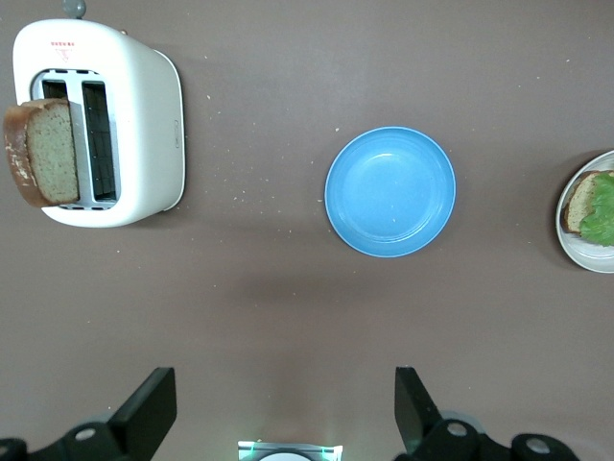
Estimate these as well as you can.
What distance is the point at (361, 78) from the camera at? [cm] Number only. -> 54.3
Along the viewing direction, how far away is the point at (415, 272)? [cm] Number only. -> 61.6
The point at (542, 246) is how far from the camera? [cm] Number only. -> 60.7
how far is it the point at (150, 114) to the point at (220, 397)
[cm] Number only. -> 49.8
Hey, which is nearer the camera, the point at (71, 171) or the point at (281, 137)? -> point at (71, 171)
